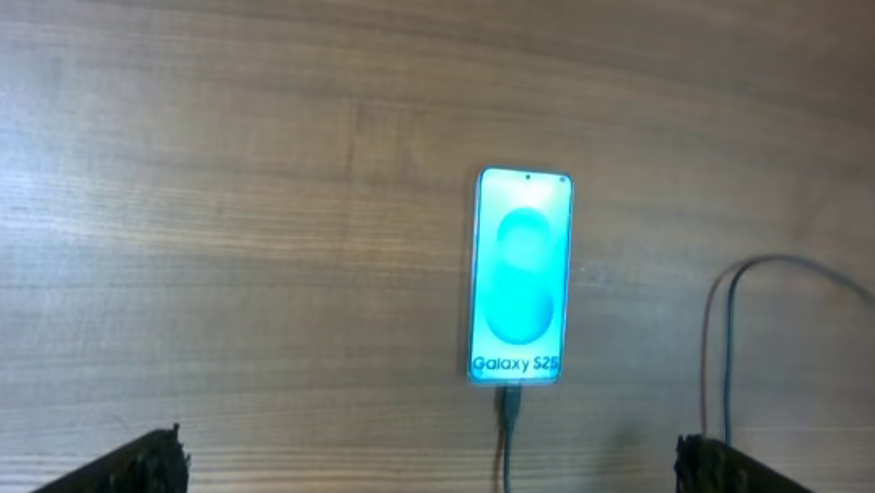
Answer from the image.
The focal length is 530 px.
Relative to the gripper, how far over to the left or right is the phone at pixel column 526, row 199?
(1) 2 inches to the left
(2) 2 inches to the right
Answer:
2
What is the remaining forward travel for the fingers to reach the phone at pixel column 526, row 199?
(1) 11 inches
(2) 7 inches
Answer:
1
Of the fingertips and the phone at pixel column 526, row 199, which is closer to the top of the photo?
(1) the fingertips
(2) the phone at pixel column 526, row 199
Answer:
2
